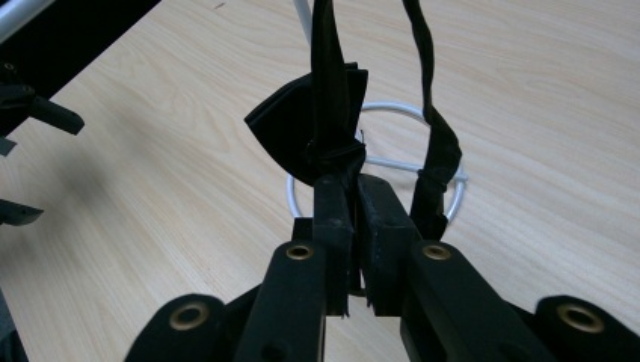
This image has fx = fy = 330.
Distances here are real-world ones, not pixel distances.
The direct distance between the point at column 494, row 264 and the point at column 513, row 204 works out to 45 millimeters.
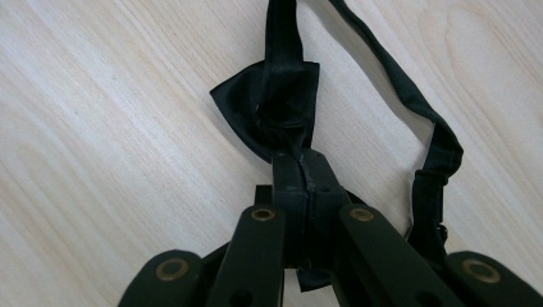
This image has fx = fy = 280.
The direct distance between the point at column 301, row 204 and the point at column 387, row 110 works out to 77 millimeters.
